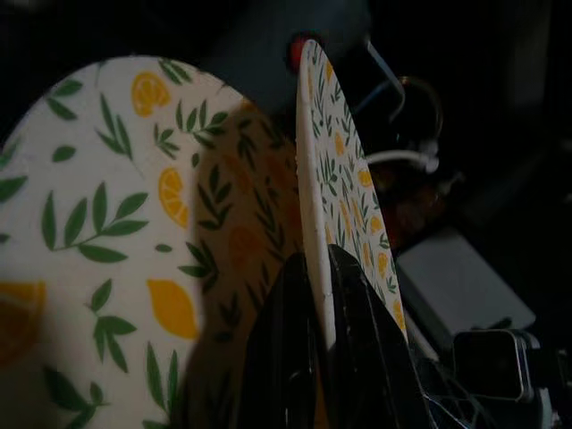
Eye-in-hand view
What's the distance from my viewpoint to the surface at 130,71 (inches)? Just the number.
4.9
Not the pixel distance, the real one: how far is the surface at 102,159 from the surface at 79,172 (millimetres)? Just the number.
10
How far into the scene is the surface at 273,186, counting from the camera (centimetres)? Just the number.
17.9
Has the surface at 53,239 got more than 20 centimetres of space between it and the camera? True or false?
False.
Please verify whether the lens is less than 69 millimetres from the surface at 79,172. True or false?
False.
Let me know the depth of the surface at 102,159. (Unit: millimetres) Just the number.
102
